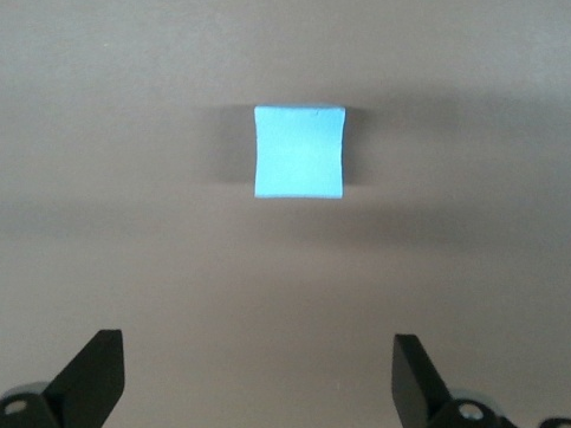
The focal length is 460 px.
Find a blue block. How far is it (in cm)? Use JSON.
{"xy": [298, 137], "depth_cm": 29.5}
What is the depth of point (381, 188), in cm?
36.3
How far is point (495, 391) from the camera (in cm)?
40.0
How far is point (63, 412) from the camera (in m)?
0.113
